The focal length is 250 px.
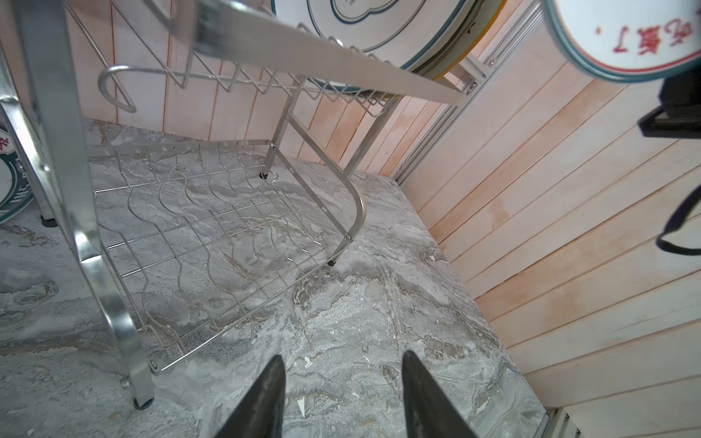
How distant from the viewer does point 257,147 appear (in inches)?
22.11

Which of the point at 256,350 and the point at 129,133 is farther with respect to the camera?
the point at 129,133

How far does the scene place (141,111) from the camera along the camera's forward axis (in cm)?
42.0

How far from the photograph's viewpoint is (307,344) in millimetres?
353

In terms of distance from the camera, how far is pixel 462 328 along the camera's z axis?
0.55m

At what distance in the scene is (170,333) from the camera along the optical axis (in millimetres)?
281

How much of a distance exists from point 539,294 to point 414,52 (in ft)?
2.05

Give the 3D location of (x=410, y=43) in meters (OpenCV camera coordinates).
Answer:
(0.065, -0.166, 0.241)

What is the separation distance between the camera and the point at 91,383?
0.23m

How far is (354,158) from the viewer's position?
37.2 centimetres

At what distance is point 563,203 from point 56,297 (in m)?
0.87

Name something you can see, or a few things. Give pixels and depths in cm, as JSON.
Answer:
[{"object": "dish rack", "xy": [52, 133], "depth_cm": 10.1}]

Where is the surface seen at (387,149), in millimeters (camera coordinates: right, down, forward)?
(132, -214, 758)

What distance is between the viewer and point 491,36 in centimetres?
61.2

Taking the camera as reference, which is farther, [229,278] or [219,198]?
[219,198]

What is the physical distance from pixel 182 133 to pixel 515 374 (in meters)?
0.85

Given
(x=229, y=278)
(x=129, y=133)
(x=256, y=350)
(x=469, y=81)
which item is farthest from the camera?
(x=469, y=81)

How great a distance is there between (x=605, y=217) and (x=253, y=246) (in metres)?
0.71
